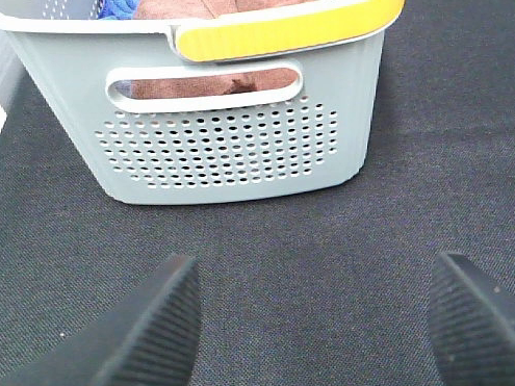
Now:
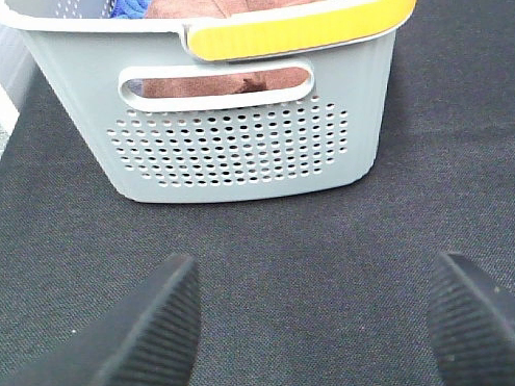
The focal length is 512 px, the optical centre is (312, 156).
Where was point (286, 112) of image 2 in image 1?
[275, 113]
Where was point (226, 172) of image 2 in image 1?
[215, 173]
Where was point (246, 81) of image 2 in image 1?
[234, 82]
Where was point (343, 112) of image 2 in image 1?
[333, 113]
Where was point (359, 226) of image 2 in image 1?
[349, 226]
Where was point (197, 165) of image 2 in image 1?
[186, 167]
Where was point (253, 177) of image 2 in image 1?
[243, 178]
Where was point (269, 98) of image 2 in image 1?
[258, 99]
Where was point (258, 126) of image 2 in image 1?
[247, 127]
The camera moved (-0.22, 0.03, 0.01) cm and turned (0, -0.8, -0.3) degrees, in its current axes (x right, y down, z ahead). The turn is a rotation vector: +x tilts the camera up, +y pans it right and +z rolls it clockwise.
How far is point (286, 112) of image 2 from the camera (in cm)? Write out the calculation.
Same point in image 1: (275, 113)
Lens distortion: small
With the camera's turn undone = (275, 113) rotated by (0, 0.8, 0.3) degrees = (282, 113)
Shift in x = 282 − 286 = -4 px, too small to triangulate
Estimated depth ≈ 35.4 cm
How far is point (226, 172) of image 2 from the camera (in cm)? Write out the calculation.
Same point in image 1: (215, 173)
Lens distortion: small
With the camera's turn undone = (215, 173) rotated by (0, 0.8, 0.3) degrees = (222, 172)
Shift in x = 222 − 226 = -4 px, too small to triangulate
Estimated depth ≈ 39.8 cm
